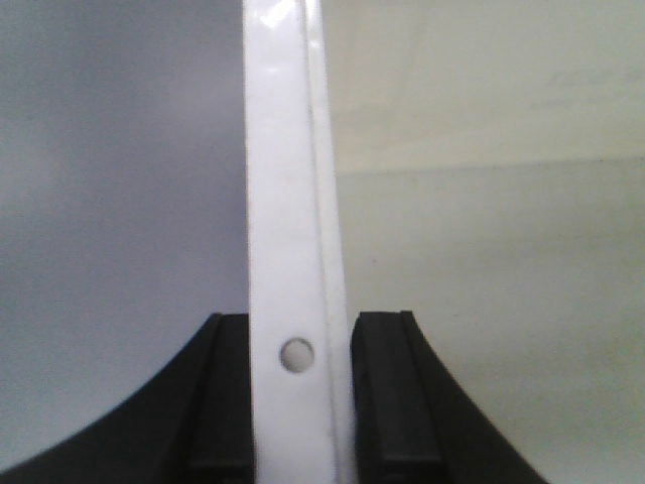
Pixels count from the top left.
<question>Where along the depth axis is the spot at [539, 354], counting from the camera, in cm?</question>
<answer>The depth is 31 cm.</answer>
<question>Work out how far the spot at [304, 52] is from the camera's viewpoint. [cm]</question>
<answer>12 cm, roughly.</answer>
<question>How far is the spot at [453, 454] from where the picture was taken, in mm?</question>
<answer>The depth is 72 mm.</answer>
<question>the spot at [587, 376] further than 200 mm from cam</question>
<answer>yes</answer>
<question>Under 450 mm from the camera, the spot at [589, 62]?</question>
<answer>yes</answer>
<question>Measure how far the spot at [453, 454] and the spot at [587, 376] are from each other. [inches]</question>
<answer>The distance is about 11 in.</answer>
